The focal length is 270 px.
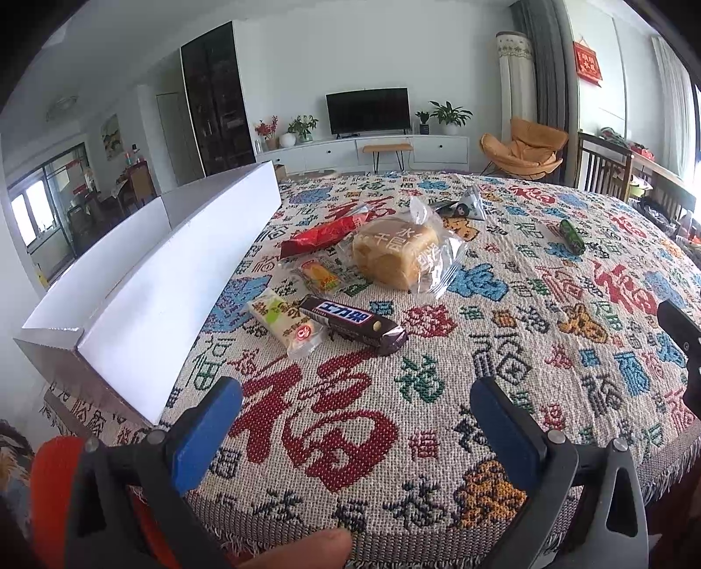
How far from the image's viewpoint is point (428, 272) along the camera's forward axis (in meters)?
0.242

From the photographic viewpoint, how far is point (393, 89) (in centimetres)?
214.5

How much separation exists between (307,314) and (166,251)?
14.5cm

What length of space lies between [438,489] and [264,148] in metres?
3.377

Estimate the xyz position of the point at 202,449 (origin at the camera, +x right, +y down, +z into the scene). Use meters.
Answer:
(-0.050, 0.049, 0.069)

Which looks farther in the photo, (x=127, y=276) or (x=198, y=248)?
(x=198, y=248)

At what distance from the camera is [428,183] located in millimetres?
548

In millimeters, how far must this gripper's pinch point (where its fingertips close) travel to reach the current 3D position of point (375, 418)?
58

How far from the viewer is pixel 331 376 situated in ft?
0.649

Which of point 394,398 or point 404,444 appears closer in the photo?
point 404,444

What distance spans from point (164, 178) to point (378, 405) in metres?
4.415

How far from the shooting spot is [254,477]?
138mm

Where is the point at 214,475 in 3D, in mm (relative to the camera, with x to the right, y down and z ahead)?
(-95, 118, 137)

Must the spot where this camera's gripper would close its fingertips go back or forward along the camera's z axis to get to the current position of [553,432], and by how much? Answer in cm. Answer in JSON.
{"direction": "back", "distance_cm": 6.9}

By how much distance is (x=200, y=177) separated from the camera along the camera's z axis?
295.9 cm

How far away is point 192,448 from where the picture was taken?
0.208 feet

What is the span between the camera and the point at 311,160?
8.656 feet

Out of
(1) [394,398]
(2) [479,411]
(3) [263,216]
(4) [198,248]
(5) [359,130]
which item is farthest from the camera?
(5) [359,130]

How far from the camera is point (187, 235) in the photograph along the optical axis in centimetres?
22.8

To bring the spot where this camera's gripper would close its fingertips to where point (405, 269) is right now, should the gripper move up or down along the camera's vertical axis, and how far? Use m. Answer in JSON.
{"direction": "up", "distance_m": 0.064}

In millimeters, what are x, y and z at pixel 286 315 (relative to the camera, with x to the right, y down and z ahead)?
(-60, 12, 233)

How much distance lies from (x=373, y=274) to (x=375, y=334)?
0.310 feet

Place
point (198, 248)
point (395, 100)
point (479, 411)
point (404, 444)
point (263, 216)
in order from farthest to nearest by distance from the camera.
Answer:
point (395, 100) → point (263, 216) → point (198, 248) → point (404, 444) → point (479, 411)

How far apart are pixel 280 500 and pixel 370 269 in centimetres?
22.5

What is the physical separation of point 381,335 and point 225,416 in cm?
13.3

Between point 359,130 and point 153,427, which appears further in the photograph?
point 359,130

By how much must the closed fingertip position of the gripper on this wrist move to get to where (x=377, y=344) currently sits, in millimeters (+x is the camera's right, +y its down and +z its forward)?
(18, -2, 74)
